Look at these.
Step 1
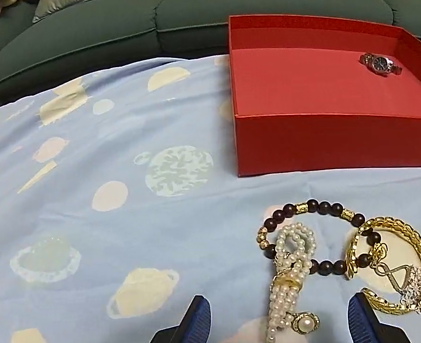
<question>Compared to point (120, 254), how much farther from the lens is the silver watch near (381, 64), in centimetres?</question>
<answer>The silver watch near (381, 64) is 12.6 cm farther back.</answer>
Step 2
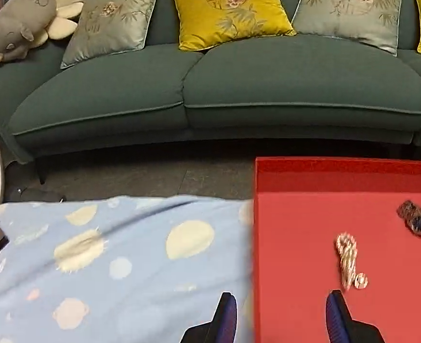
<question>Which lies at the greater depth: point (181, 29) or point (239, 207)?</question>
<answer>Looks like point (181, 29).</answer>
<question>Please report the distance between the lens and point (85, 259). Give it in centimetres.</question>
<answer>Point (85, 259) sits about 30.0 cm away.</answer>
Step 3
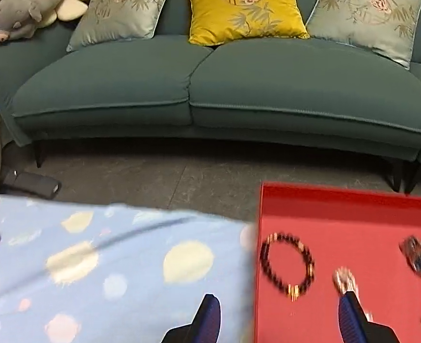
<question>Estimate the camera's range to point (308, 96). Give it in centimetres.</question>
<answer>Its depth is about 71.8 cm.</answer>
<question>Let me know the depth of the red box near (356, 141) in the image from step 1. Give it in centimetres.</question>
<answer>Maybe 18.0 cm.</answer>
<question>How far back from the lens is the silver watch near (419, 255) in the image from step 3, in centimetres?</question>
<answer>Approximately 25.0 cm.</answer>
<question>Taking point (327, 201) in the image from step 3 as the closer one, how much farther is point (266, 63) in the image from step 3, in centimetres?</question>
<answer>Around 50.1 cm deeper.</answer>
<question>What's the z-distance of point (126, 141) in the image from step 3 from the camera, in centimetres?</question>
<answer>Looks like 124.4 cm.</answer>
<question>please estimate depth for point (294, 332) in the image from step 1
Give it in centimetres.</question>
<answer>Point (294, 332) in the image from step 1 sits about 12.6 cm away.</answer>
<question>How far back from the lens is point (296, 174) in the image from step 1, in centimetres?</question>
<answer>It's 20.0 cm away.</answer>
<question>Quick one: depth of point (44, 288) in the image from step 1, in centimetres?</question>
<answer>Maybe 16.4 cm.</answer>
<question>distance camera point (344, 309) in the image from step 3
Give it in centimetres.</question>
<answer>The depth is 9.7 cm.</answer>
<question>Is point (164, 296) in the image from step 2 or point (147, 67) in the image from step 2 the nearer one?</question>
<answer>I'd say point (164, 296) in the image from step 2.</answer>
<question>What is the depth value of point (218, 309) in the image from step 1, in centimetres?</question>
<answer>Somewhere near 14.2 cm.</answer>
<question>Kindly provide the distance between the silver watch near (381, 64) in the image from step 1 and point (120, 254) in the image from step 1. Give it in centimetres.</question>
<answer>It's about 33.8 cm.</answer>
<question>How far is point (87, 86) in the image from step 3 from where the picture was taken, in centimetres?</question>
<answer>Depth: 84.6 cm.</answer>
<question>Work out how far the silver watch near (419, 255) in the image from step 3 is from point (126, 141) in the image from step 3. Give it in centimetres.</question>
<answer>Around 117.1 cm.</answer>
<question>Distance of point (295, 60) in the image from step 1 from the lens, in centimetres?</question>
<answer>About 33.5 cm.</answer>
